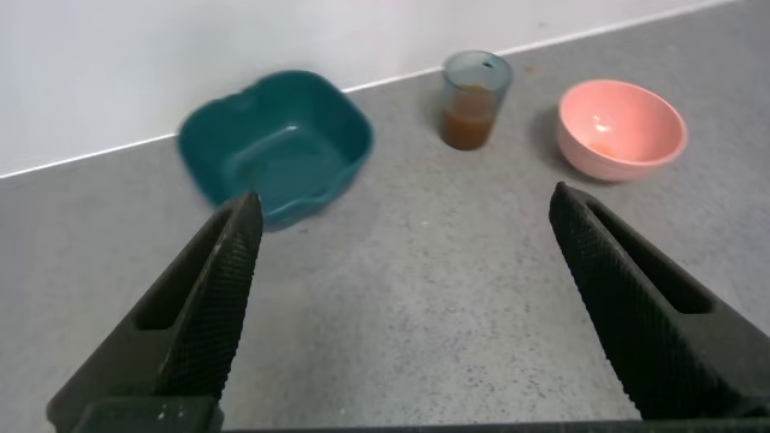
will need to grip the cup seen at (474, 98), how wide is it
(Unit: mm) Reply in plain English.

Side to side, the width of the cup seen at (474, 98) is about 74mm.

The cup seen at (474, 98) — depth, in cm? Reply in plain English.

In this image, the depth of the cup seen at (474, 98) is roughly 46.3cm.

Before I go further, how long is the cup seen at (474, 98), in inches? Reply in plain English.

End to end, the cup seen at (474, 98) spans about 4.9in.

